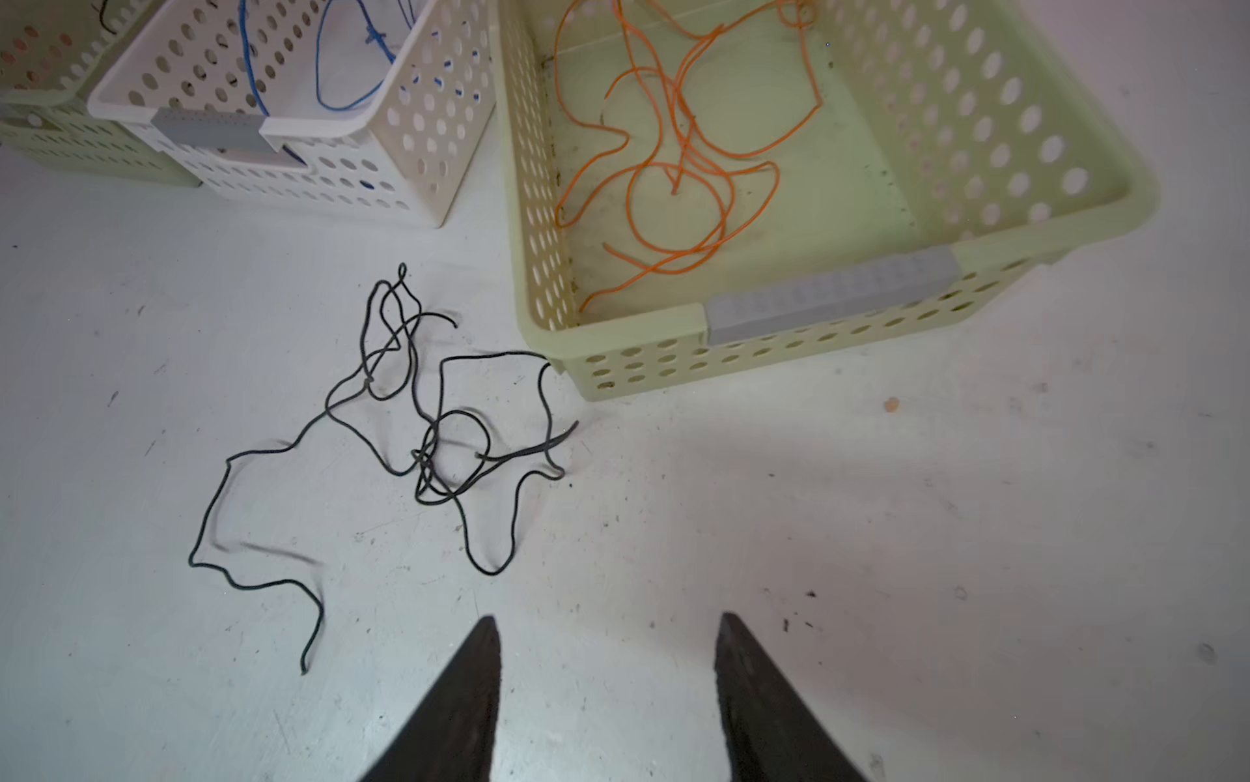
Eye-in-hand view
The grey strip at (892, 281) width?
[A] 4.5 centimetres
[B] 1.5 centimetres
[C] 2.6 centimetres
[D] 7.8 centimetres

B

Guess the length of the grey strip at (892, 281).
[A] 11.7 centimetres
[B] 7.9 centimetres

B

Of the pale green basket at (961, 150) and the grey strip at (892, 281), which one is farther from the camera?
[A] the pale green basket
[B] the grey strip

A

